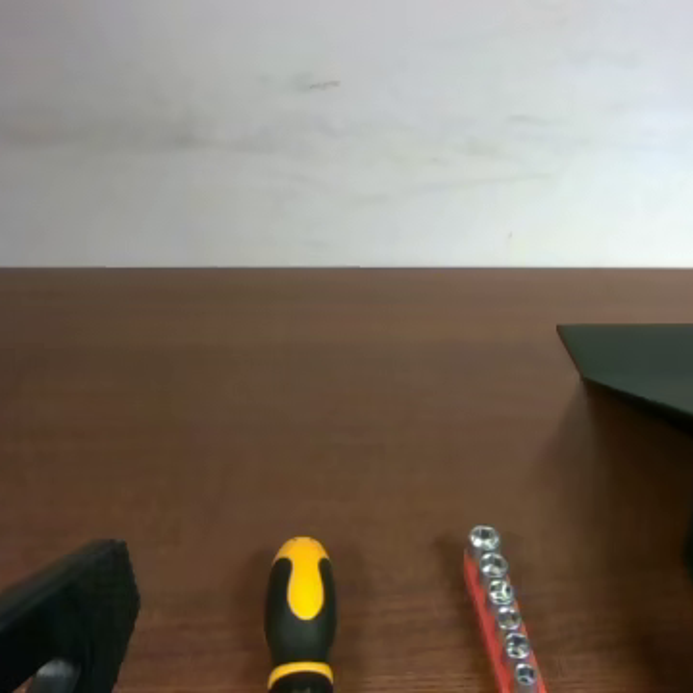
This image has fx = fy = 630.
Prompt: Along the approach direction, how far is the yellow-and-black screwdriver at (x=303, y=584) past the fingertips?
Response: roughly 4.8 inches

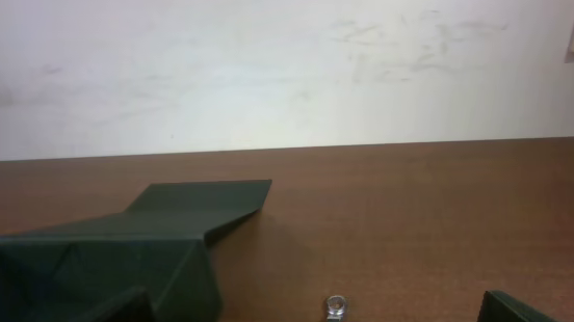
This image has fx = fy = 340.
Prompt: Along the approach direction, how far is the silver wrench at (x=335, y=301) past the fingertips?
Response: roughly 7.1 inches

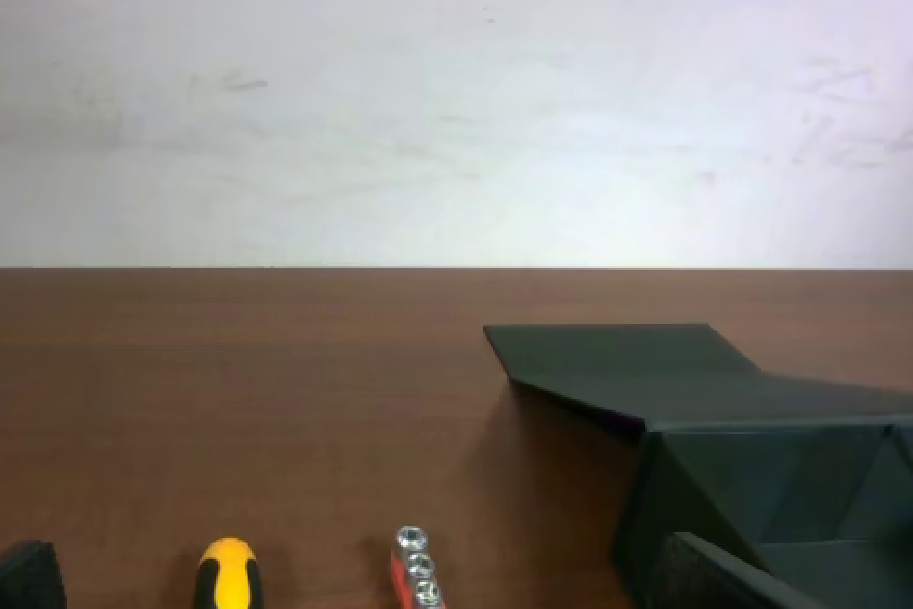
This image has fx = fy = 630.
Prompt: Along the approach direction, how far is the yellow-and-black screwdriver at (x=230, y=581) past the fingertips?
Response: roughly 4.9 inches

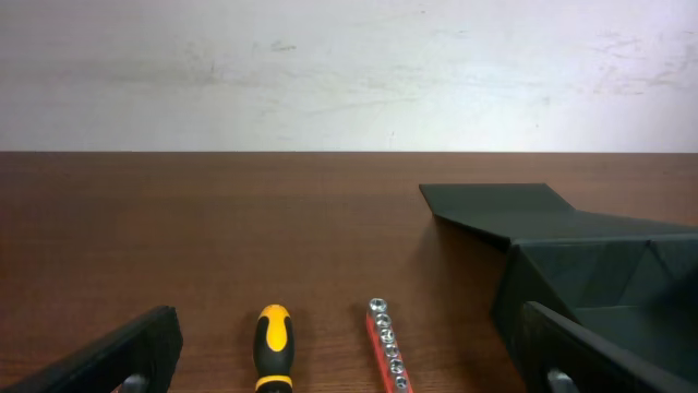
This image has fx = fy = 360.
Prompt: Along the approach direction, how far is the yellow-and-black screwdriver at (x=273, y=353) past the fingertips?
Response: roughly 4.2 inches

